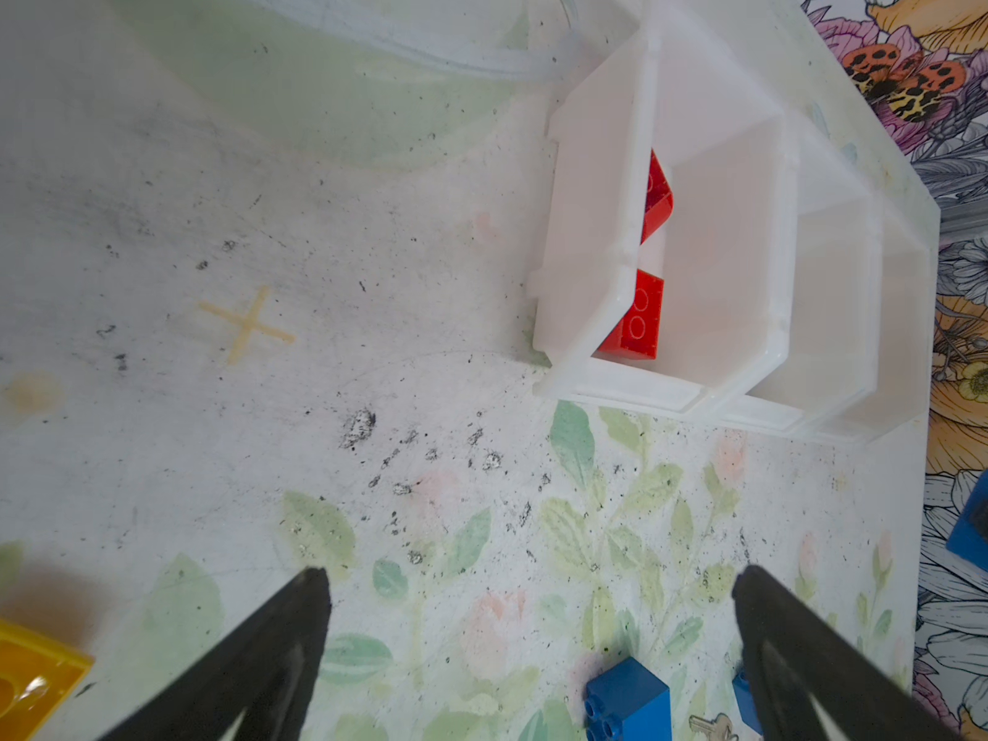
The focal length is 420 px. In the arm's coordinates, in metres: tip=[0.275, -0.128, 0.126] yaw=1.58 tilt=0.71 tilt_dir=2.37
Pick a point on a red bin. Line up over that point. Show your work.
Red bin: at (588, 257)
Where the gripper would land: (406, 477)
Error right in the picture: about 0.069 m
Error up in the picture: about 0.095 m
Picture right, in the arm's axes = (cos(yaw), sin(yaw)) = (cos(1.58), sin(1.58)) = (-0.009, 1.000)
Picture up, in the arm's axes = (-sin(yaw), cos(yaw)) = (-1.000, -0.009)
Move = error right * picture right + error up * picture up = 0.069 * (-0.009, 1.000) + 0.095 * (-1.000, -0.009) = (-0.096, 0.068) m
Target = tip + move = (0.275, -0.128) + (-0.096, 0.068) = (0.179, -0.060) m
Distance to move = sqrt((-0.096)^2 + 0.068^2) = 0.118 m
Lined up already (within 0.02 m)? 0.118 >= 0.02, so no
